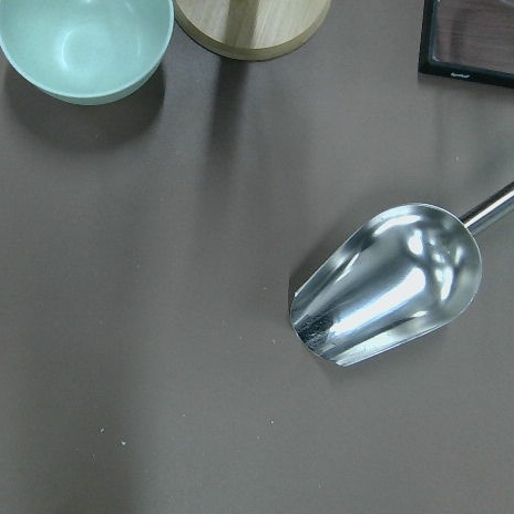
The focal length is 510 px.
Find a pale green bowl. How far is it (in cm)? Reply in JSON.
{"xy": [86, 42], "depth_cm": 43.1}
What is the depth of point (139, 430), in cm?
40.1
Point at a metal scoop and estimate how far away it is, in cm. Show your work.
Pixel: (404, 275)
Edge pixels: (403, 205), (454, 318)
Size in pixels = √((454 − 403)² + (318 − 205)²) = 124 px
Physical size ≈ 9.4 cm
Distance from the camera = focal length × physical size / size in pixels = 510 × 9.4 / 124 = 38.7 cm
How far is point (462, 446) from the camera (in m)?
0.410
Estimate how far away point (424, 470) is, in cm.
40.6
